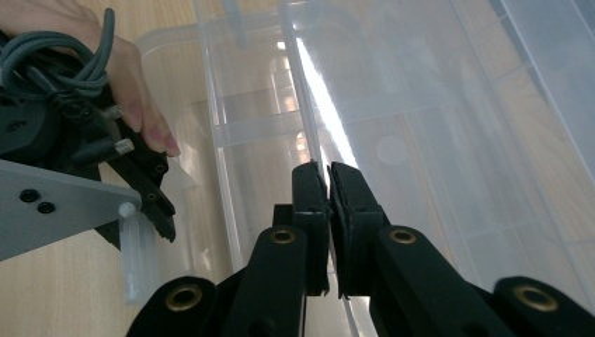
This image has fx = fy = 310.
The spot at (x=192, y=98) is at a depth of 333 millimeters.
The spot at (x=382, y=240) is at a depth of 70 millimeters.
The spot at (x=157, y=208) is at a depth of 197 millimeters.
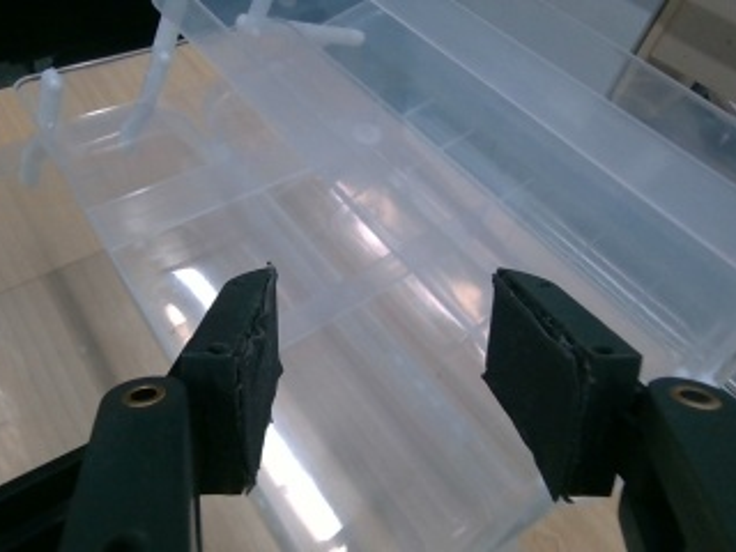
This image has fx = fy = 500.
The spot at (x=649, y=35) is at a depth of 1217 millimeters.
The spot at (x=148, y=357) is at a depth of 314 millimeters.
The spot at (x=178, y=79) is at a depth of 489 millimeters.
